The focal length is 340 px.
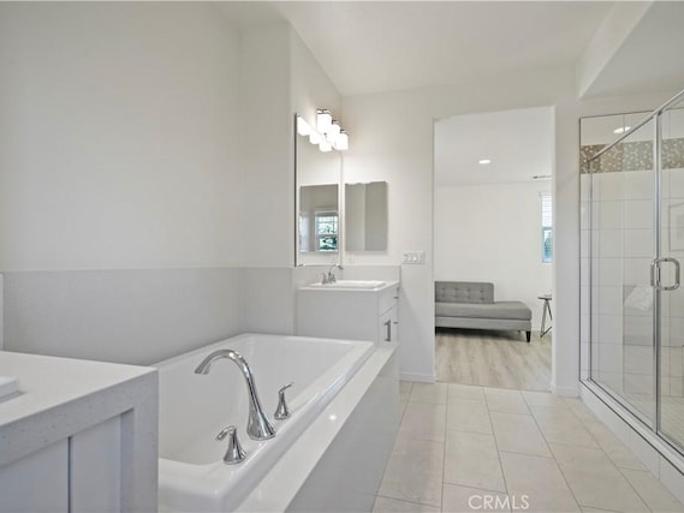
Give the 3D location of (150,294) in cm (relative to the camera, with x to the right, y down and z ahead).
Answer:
(-91, 18, 168)

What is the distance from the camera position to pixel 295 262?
7.69ft

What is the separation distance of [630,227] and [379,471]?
223 cm

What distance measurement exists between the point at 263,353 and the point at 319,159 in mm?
1548

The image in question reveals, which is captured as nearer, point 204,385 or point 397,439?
point 204,385

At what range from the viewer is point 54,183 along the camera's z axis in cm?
129

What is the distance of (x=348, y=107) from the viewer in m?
3.24

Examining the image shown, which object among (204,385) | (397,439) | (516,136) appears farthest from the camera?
(516,136)

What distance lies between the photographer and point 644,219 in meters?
2.10

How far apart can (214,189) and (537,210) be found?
5.18 m

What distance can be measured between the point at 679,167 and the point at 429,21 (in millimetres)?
1739

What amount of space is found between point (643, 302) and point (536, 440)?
1.12 m

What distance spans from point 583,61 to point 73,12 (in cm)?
311

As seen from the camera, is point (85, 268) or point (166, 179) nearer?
point (85, 268)

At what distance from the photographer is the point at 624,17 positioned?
188 centimetres

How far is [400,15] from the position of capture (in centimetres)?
215

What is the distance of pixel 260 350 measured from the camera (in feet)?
6.96

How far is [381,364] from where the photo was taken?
1.73m

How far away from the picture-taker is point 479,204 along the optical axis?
575 cm

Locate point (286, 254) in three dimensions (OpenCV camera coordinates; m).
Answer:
(-0.36, -0.02, 2.29)

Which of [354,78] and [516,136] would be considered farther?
[516,136]

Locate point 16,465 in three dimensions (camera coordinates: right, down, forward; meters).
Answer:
(-0.38, 0.24, 0.42)

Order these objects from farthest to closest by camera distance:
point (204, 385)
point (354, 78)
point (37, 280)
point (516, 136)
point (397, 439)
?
point (516, 136), point (354, 78), point (397, 439), point (204, 385), point (37, 280)
